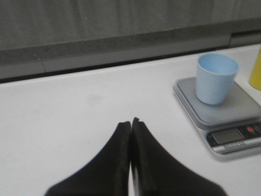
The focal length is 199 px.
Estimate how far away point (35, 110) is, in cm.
46.8
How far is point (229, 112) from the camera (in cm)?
40.2
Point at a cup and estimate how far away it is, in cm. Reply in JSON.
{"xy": [216, 78], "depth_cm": 36.4}
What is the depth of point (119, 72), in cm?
58.6
